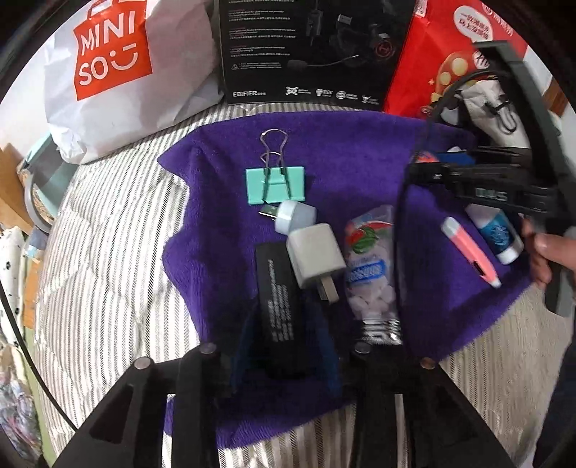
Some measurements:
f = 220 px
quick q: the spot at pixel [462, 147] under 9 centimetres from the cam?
no
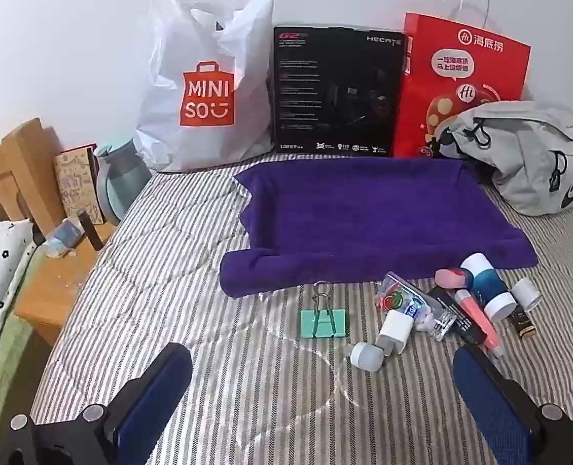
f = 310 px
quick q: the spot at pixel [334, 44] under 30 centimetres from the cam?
no
